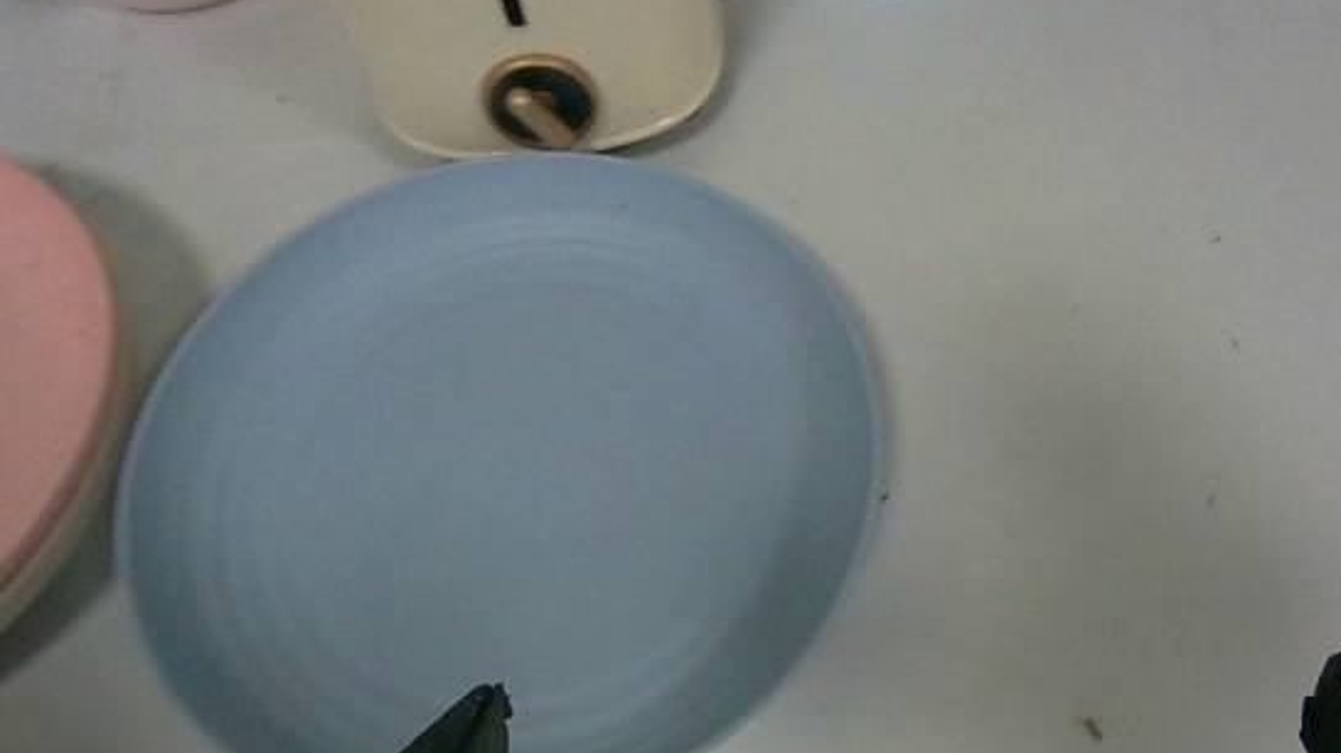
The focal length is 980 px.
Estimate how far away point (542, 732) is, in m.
0.278
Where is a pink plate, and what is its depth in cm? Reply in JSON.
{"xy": [62, 367], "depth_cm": 30.6}
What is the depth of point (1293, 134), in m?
0.390
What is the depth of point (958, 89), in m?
0.397
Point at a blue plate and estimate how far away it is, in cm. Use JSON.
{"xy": [527, 429], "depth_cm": 32.0}
